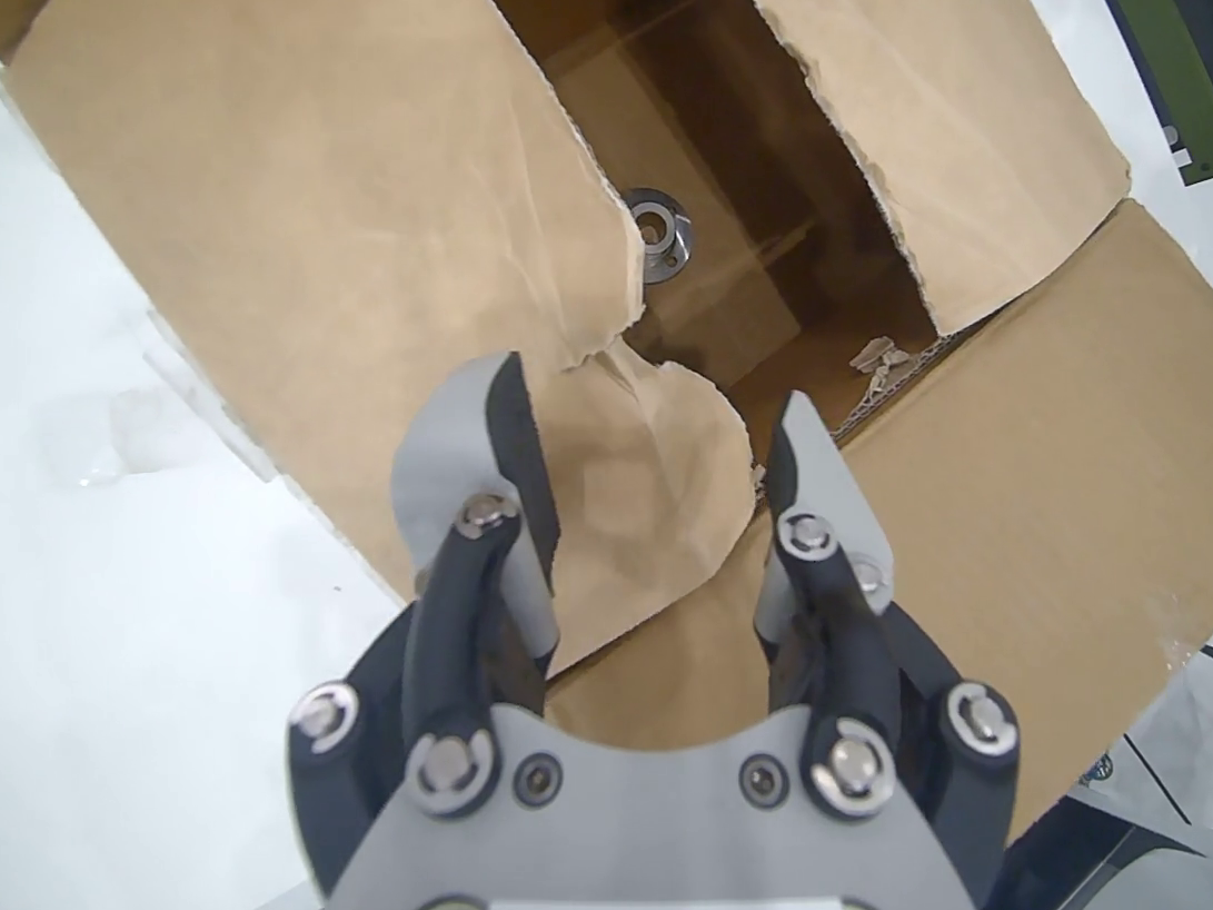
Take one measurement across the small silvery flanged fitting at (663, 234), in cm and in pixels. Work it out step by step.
True size ≈ 5.2 cm
Opposite edges: (651, 189), (674, 277)
Size in the image = √((674 - 651)² + (277 - 189)²) = 91 px
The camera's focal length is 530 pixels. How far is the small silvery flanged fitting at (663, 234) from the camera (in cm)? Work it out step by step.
Depth = focal length × true size / size in the image = 530 × 5.2 / 91 = 30.3 cm
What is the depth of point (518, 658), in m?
0.083
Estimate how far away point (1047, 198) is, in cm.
17.1
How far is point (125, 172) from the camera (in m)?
0.129
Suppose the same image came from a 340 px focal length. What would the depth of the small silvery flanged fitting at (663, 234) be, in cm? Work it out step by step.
Depth = focal length × true size / size in the image = 340 × 5.2 / 91 = 19.4 cm
